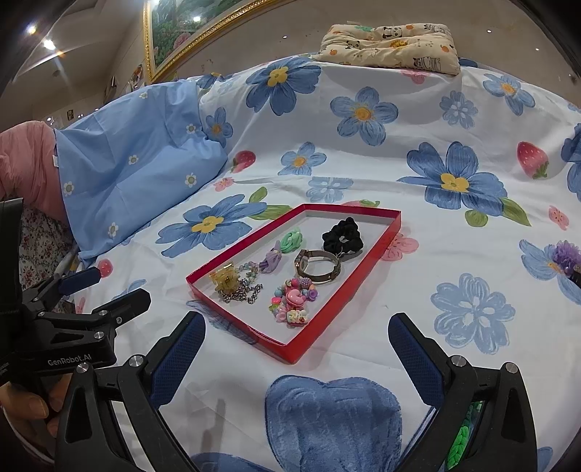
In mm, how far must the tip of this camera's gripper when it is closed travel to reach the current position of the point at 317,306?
114

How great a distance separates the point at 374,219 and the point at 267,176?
0.387m

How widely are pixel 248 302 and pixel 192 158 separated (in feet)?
2.144

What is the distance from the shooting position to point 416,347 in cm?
7.7

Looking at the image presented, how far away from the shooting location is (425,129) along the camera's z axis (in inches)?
17.59

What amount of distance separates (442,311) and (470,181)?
401 mm

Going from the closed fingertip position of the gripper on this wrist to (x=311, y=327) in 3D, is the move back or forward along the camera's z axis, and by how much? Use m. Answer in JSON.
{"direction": "forward", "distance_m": 0.057}

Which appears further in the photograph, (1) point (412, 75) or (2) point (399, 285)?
(1) point (412, 75)

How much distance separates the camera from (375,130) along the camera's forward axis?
0.499m

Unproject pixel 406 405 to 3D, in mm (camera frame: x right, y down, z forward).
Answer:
(77, 108, 113)

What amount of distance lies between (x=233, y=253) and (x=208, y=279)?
61mm

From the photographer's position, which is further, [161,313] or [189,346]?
[161,313]

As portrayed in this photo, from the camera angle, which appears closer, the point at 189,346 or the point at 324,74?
the point at 189,346

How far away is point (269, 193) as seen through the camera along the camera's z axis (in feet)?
1.903

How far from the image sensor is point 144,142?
0.677m

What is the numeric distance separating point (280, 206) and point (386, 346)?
407 millimetres

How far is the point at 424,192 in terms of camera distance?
400 millimetres

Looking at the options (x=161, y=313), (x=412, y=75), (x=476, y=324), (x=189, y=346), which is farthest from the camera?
(x=412, y=75)

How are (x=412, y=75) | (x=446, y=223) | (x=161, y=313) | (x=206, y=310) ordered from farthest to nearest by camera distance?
(x=412, y=75), (x=446, y=223), (x=206, y=310), (x=161, y=313)

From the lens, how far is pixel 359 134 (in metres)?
0.523

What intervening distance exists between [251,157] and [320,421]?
76.9 cm

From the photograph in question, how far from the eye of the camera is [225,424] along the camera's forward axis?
125 mm

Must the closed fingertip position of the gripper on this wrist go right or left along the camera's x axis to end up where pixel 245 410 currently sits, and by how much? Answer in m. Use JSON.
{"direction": "left", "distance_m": 0.039}

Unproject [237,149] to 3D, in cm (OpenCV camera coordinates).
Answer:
(-21.3, -36.8, 75.1)

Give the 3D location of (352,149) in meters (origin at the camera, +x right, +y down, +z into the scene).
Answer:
(0.155, -0.270, 0.550)

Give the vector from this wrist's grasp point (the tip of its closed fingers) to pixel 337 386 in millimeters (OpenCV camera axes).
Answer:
(28, 61, 6)

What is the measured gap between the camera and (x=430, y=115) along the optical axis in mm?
428
